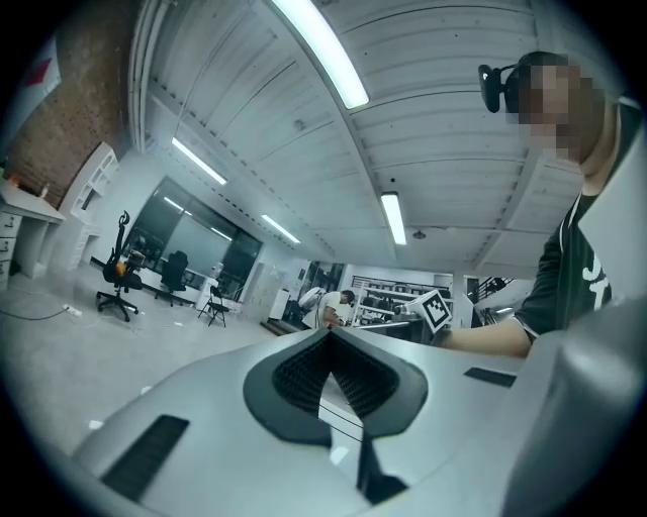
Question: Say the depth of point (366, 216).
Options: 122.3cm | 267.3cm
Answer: 267.3cm

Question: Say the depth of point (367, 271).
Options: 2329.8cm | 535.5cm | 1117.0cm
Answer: 535.5cm

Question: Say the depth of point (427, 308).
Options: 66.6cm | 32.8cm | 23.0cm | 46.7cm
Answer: 23.0cm

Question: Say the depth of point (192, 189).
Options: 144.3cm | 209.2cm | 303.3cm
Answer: 303.3cm

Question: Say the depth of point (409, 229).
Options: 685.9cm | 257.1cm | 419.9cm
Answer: 257.1cm

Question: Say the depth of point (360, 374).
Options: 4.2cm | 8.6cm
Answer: 8.6cm

